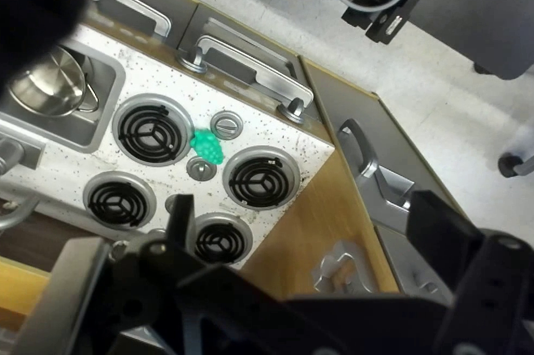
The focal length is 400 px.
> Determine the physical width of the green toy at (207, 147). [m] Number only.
0.042
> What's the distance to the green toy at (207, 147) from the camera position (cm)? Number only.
62.5
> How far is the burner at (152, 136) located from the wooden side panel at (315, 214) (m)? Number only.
0.296
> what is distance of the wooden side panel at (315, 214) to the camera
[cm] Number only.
64.0
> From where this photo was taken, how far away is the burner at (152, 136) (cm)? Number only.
65.4
